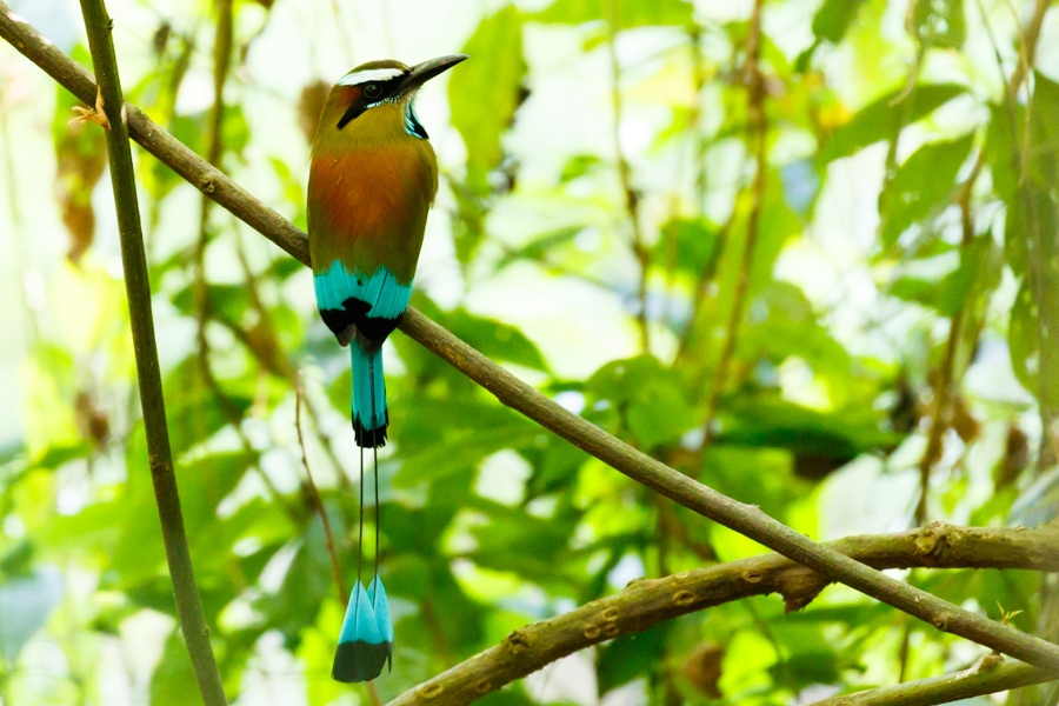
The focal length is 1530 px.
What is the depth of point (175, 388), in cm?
110.6
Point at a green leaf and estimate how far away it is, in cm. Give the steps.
Position in the image: (488, 93)
Opposite edges: (474, 190), (505, 8)
Size in the image = √((505 − 474)² + (190 − 8)²) = 185 px
True size ≈ 12.4 cm
Depth = focal length × true size / size in the image = 1530 × 12.4 / 185 = 102.6 cm
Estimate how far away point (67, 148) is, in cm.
109.2
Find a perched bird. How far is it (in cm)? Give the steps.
Position in the image: (370, 271)
Opposite edges: (355, 680), (374, 64)
Size in the image = √((374 − 355)² + (680 − 64)²) = 616 px
True size ≈ 32.3 cm
Depth = focal length × true size / size in the image = 1530 × 32.3 / 616 = 80.2 cm
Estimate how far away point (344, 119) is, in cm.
85.1
